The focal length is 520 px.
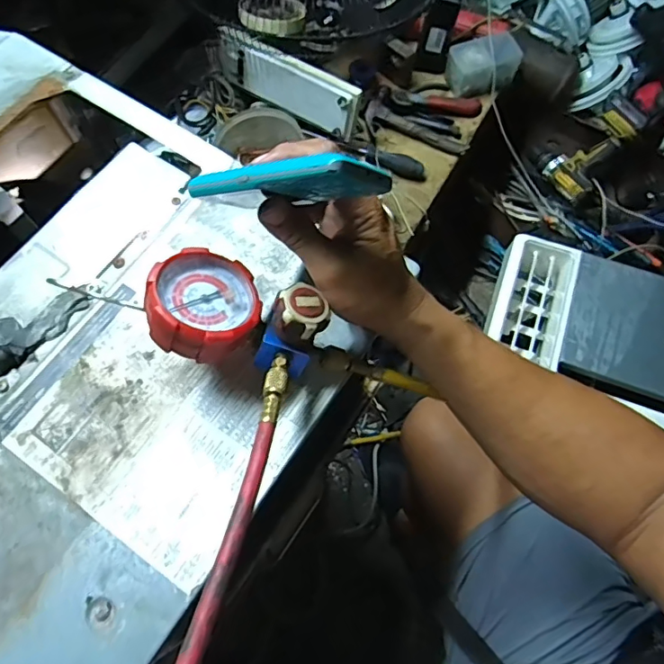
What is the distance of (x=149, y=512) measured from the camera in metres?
0.356

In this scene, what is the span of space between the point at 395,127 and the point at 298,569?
2.793ft

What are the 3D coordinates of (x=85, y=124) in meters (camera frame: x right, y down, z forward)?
(-0.261, -0.219, 0.551)

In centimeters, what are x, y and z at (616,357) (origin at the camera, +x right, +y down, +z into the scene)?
(43.9, 3.9, 80.2)

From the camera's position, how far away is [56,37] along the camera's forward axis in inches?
38.82

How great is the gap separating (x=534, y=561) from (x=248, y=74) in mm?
918

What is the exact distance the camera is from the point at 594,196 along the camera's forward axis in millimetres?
1183

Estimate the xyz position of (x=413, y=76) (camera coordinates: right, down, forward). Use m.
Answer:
(0.169, -0.531, 1.081)

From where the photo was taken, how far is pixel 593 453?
1.181ft

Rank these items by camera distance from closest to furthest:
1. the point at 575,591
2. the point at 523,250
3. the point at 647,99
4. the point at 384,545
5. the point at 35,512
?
the point at 35,512, the point at 575,591, the point at 523,250, the point at 384,545, the point at 647,99

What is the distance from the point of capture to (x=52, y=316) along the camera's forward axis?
16.04 inches

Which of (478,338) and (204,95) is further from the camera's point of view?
(204,95)

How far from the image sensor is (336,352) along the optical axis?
1.253ft

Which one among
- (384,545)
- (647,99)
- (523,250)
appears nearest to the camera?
(523,250)

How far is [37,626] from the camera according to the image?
332mm

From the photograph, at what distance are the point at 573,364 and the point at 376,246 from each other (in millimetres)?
579

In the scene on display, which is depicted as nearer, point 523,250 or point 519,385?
point 519,385

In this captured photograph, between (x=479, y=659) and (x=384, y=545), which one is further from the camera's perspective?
(x=384, y=545)

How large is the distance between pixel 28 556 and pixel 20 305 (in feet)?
0.622

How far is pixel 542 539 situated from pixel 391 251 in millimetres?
392

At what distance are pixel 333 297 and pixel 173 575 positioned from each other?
210mm

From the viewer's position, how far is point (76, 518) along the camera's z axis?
1.162ft

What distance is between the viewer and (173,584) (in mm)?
338
